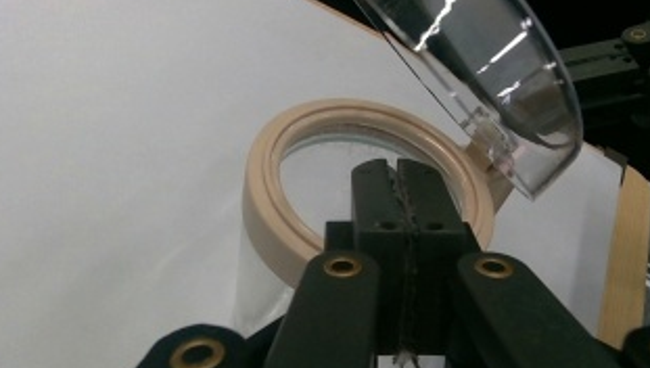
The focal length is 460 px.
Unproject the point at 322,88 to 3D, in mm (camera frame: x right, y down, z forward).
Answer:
(-1, -68, 330)

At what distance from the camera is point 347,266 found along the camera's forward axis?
80 mm

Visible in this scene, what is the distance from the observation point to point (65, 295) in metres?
0.196

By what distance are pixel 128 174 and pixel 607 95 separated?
0.724 feet

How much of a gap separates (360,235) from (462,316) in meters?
0.025

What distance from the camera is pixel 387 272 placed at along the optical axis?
0.087 meters

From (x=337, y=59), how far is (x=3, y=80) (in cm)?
21.4

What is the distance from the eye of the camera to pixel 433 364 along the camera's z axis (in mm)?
202

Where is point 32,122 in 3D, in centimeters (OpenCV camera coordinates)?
(-15.6, -3.3, 25.8)

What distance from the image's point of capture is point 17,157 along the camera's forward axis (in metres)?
0.240

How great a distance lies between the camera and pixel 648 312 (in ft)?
3.431

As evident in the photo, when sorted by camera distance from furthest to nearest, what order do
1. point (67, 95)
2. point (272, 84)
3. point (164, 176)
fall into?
point (272, 84) > point (67, 95) > point (164, 176)

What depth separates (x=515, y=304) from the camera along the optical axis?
0.065 metres

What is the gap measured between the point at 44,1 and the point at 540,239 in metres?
0.370

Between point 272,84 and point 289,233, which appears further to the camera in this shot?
point 272,84

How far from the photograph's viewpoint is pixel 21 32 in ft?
1.010

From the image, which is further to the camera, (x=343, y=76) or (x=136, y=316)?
(x=343, y=76)

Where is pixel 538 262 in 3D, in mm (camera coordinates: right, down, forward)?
(126, 46, 257)

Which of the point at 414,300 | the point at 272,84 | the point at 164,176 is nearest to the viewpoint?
the point at 414,300

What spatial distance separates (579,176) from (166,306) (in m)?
0.290

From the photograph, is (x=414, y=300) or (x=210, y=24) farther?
(x=210, y=24)

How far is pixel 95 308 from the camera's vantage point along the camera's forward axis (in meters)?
0.194

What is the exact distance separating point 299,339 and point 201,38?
1.049 feet
